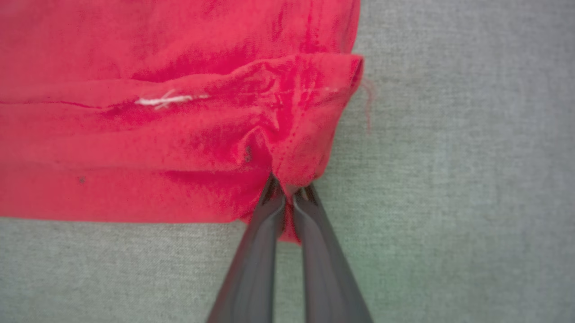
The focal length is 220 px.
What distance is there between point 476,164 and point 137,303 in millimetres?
169

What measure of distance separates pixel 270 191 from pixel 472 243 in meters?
0.09

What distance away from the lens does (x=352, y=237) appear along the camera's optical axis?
0.318 ft

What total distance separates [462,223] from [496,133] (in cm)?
4.2

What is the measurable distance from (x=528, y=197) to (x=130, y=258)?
18.5 cm

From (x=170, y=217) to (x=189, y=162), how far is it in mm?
29

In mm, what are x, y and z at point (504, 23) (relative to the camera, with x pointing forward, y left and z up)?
(92, -99, 61)

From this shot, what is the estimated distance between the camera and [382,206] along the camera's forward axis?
0.10 meters

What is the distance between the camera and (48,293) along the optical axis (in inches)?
4.09

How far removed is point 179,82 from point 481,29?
0.13 metres

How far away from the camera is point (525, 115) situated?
3.65 inches

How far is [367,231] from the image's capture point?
0.10m

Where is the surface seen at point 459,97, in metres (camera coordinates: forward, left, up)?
(0.093, -0.076, 0.027)

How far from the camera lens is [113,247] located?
0.328 feet

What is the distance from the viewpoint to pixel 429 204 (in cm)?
9.5

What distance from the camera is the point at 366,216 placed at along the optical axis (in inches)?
3.79

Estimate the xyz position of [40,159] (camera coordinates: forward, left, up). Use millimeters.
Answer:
(90, 106, 0)

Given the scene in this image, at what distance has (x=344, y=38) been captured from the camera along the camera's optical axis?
88 millimetres
